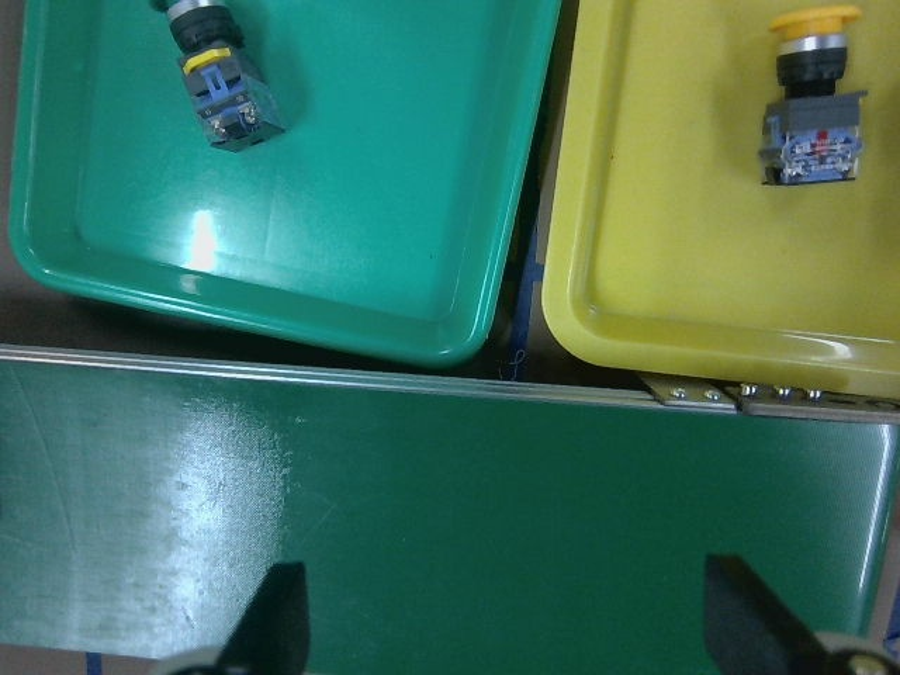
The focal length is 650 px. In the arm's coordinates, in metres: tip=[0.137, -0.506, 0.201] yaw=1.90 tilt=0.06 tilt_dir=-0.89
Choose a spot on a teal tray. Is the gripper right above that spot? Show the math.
Teal tray: at (422, 303)
Spot straight below the gripper: (496, 427)
Gap right in the picture ≈ -0.039 m
Gap up in the picture ≈ 0.051 m
Picture right, in the arm's axes = (cos(yaw), sin(yaw)) = (cos(1.90), sin(1.90)) = (-0.323, 0.946)
Picture up, in the arm's axes = (-sin(yaw), cos(yaw)) = (-0.946, -0.323)
Move = gap right × picture right + gap up × picture up = -0.039 × (-0.323, 0.946) + 0.051 × (-0.946, -0.323) = (-0.036, -0.053) m
Target = tip + move = (0.137, -0.506) + (-0.036, -0.053) = (0.101, -0.559) m
Length of the move = √((-0.036)² + (-0.053)²) = 0.064 m
Lined up (within 0.02 m)? 0.064 ≥ 0.02, so no
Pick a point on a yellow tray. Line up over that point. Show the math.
Yellow tray: at (633, 308)
Spot straight below the gripper: (496, 427)
Gap right in the picture ≈ 0.074 m
Gap up in the picture ≈ 0.046 m
Picture right, in the arm's axes = (cos(yaw), sin(yaw)) = (cos(1.90), sin(1.90)) = (-0.323, 0.946)
Picture up, in the arm's axes = (-sin(yaw), cos(yaw)) = (-0.946, -0.323)
Move = gap right × picture right + gap up × picture up = 0.074 × (-0.323, 0.946) + 0.046 × (-0.946, -0.323) = (-0.067, 0.055) m
Target = tip + move = (0.137, -0.506) + (-0.067, 0.055) = (0.070, -0.451) m
Length of the move = √((-0.067)² + 0.055²) = 0.087 m
Lined up before the move (within 0.02 m)? 0.087 ≥ 0.02, so no
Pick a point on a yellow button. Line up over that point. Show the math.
Yellow button: at (813, 121)
Spot straight below the gripper: (496, 427)
Gap right in the picture ≈ 0.148 m
Gap up in the picture ≈ 0.133 m
Picture right, in the arm's axes = (cos(yaw), sin(yaw)) = (cos(1.90), sin(1.90)) = (-0.323, 0.946)
Picture up, in the arm's axes = (-sin(yaw), cos(yaw)) = (-0.946, -0.323)
Move = gap right × picture right + gap up × picture up = 0.148 × (-0.323, 0.946) + 0.133 × (-0.946, -0.323) = (-0.174, 0.097) m
Target = tip + move = (0.137, -0.506) + (-0.174, 0.097) = (-0.037, -0.409) m
Length of the move = √((-0.174)² + 0.097²) = 0.199 m
Lined up before the move (within 0.02 m)? 0.199 ≥ 0.02, so no
